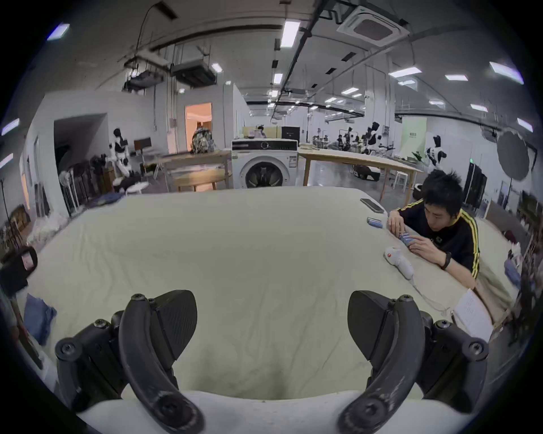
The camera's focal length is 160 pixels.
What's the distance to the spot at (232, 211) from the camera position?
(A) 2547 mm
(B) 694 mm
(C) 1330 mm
(B) 694 mm
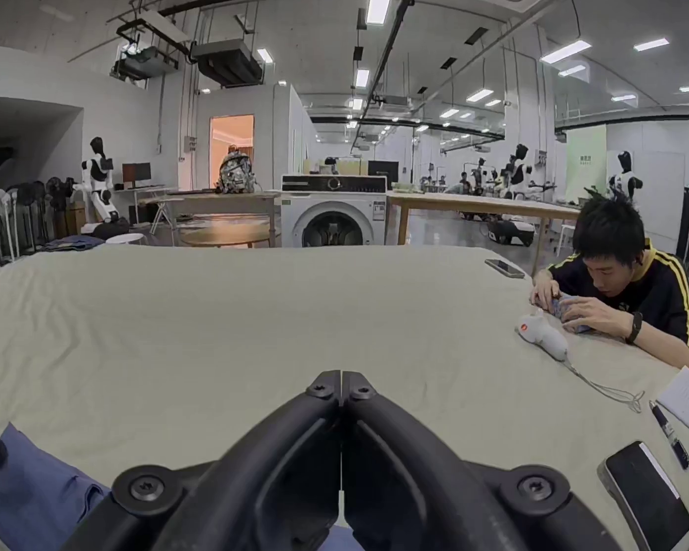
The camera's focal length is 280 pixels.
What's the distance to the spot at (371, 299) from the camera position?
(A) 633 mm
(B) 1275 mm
(A) 633 mm
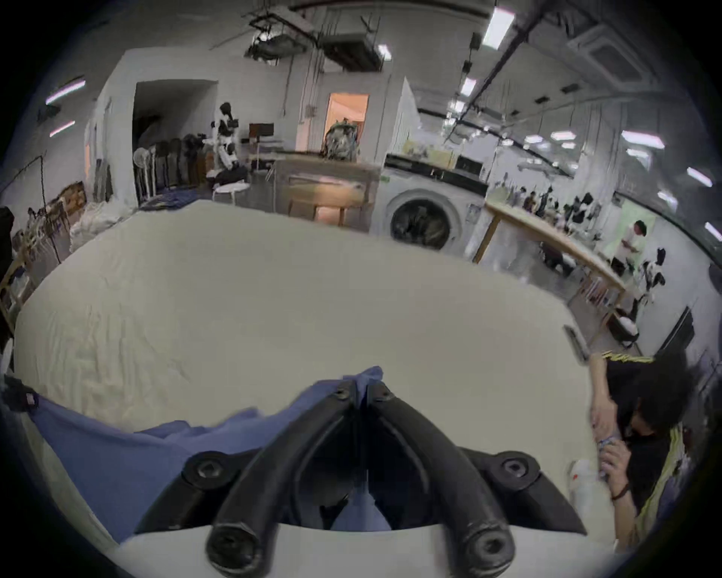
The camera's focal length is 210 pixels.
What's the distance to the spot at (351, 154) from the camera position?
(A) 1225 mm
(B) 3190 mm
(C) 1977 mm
(A) 1225 mm
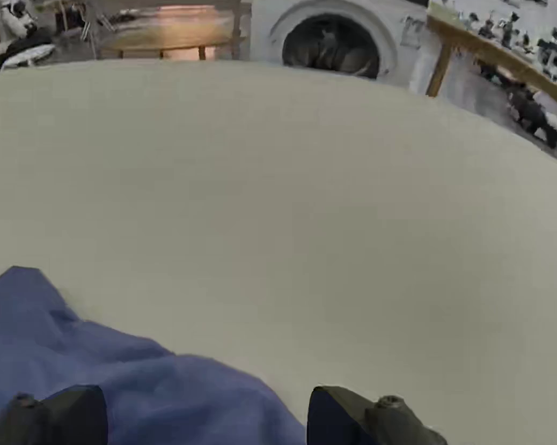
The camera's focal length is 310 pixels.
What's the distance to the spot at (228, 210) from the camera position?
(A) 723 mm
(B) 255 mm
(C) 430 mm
(B) 255 mm
